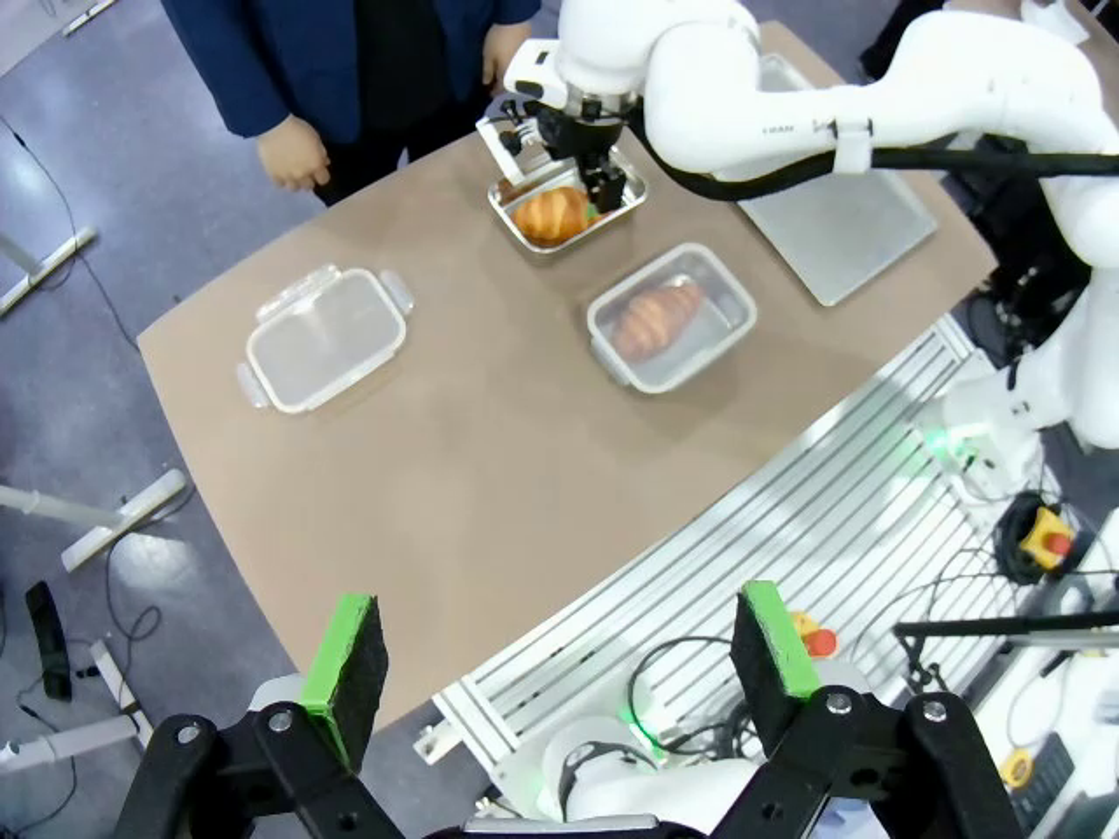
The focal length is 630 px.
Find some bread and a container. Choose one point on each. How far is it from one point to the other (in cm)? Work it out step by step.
Bread: pixel (654, 318), depth ≈ 73.5 cm
Container: pixel (724, 318), depth ≈ 78.1 cm
Offset across the image ≈ 9.8 cm
Depth offset = 78.1 - 73.5 = 4.6 cm
Straight-line distance = sqrt(offset across the image^2 + depth offset^2) = sqrt(9.8^2 + 4.6^2) = 10.8 cm
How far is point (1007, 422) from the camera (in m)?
0.803
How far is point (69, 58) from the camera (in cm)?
186.5
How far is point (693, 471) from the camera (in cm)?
73.8
